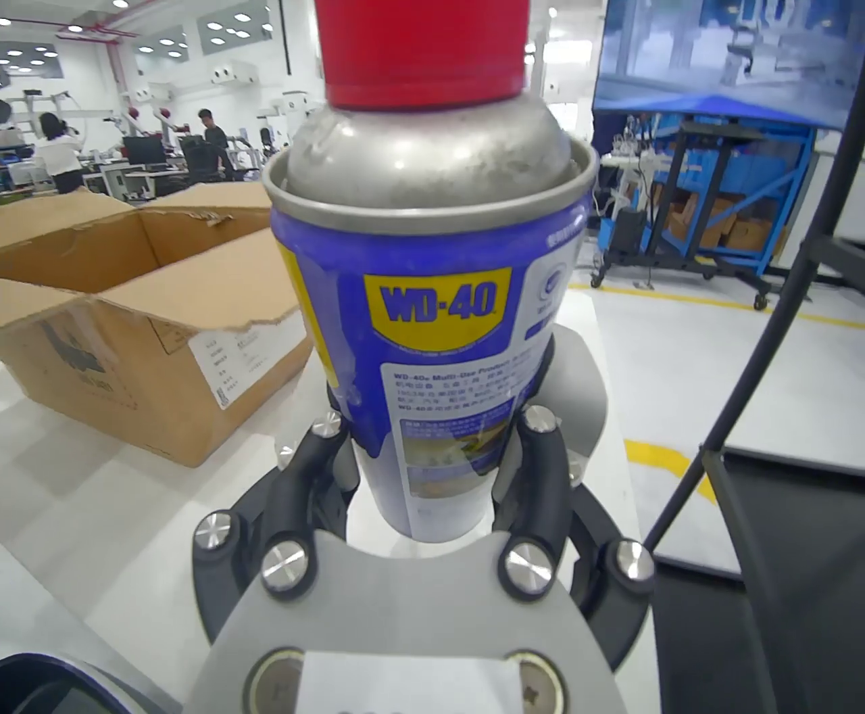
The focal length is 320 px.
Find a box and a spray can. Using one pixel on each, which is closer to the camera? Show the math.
Box: at (135, 303), depth ≈ 17.5 cm
Spray can: at (433, 284), depth ≈ 5.2 cm
Compare the depths: 5.2 < 17.5
Closer to the camera: spray can
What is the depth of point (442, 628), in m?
0.050
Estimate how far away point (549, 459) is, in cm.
7.5
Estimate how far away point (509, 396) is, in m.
0.080
